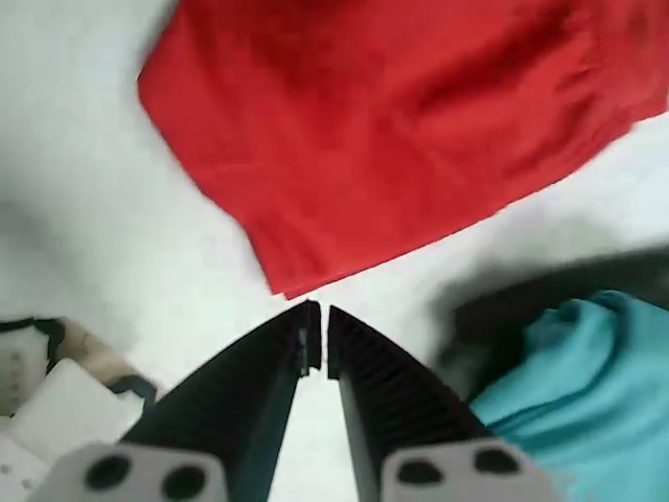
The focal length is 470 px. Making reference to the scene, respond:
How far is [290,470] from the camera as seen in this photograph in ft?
0.845

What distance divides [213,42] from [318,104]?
0.145 ft

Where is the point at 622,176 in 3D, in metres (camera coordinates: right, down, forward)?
(0.119, -0.032, 0.202)

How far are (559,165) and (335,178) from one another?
9.4cm

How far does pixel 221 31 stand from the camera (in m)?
0.175

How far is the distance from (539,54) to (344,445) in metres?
0.205

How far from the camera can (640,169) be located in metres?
0.202

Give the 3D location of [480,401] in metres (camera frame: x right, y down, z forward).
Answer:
(0.056, 0.062, 0.197)

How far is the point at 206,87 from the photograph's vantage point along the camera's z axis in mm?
182

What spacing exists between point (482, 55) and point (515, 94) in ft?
0.065

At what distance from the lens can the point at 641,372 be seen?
0.592ft

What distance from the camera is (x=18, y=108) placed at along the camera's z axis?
183 millimetres

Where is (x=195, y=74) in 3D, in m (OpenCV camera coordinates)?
(-0.057, -0.067, 0.180)

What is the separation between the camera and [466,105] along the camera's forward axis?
185mm

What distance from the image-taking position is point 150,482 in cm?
6.9

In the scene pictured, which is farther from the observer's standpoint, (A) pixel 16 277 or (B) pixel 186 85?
(A) pixel 16 277

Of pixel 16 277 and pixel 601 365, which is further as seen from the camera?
pixel 16 277

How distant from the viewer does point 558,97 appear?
18.7 centimetres

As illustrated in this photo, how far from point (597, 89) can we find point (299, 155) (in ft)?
0.392

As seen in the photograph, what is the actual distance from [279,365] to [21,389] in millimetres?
176
